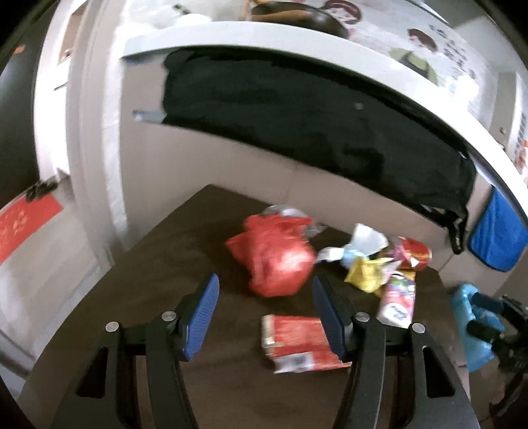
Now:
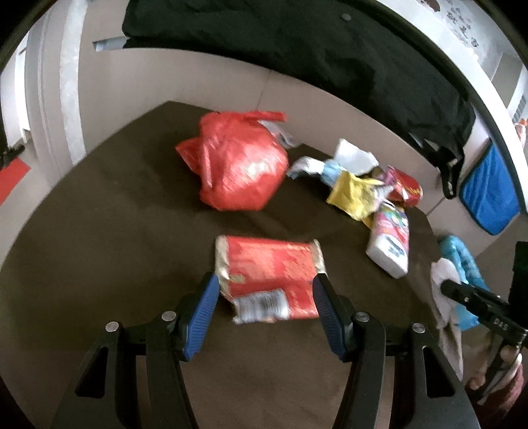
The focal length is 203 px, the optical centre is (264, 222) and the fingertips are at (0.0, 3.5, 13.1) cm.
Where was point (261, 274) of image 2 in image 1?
[296, 341]
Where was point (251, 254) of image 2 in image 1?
[289, 327]
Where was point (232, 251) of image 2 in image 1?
[275, 326]
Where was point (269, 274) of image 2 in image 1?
[302, 341]
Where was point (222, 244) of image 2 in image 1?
[267, 321]
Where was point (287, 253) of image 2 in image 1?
[315, 326]
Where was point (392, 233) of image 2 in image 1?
[397, 301]
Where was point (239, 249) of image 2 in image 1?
[279, 325]
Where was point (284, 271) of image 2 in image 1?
[313, 338]
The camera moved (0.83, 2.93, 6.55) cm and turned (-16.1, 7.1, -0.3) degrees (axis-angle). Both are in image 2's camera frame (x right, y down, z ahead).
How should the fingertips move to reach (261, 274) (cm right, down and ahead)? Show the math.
Same point in image 1: (296, 341)
Lens distortion: too large to triangulate
Depth by eye ~ 13.8 cm
Right of the camera = (x - centre x) * depth / focal length = (261 - 264) * 13.8 / 203 = -0.2 cm
Down from the camera = (y - centre y) * depth / focal length = (274 - 222) * 13.8 / 203 = 3.5 cm
Offset = (right, down, depth) - fingertips = (-0.2, 3.5, 13.8) - (0.0, 3.5, 13.1) = (-0.2, 0.0, 0.7) cm
Between the fingers? maybe
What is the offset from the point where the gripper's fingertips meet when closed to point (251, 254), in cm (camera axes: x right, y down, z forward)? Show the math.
Same point in image 1: (289, 327)
Lens distortion: too large to triangulate
Depth by eye ~ 14.6 cm
Right of the camera = (x - centre x) * depth / focal length = (251 - 264) * 14.6 / 203 = -0.9 cm
Down from the camera = (y - centre y) * depth / focal length = (254 - 222) * 14.6 / 203 = 2.3 cm
Offset = (right, down, depth) - fingertips = (-0.9, 2.3, 14.6) - (0.0, 3.5, 13.1) = (-0.9, -1.2, 1.5) cm
Between the fingers? no
